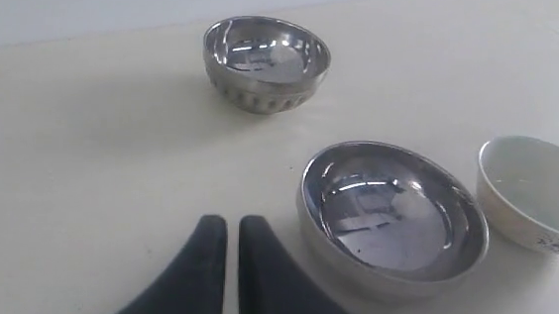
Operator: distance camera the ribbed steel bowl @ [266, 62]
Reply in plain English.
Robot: The ribbed steel bowl @ [266, 62] sits about 23.1 inches away.
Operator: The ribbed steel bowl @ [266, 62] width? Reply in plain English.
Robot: Best guess: 5.4 inches.
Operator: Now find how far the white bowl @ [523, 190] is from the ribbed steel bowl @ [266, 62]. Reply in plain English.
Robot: Around 11.9 inches, point to point.
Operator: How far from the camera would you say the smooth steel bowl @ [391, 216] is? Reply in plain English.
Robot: It's about 16.5 inches away.
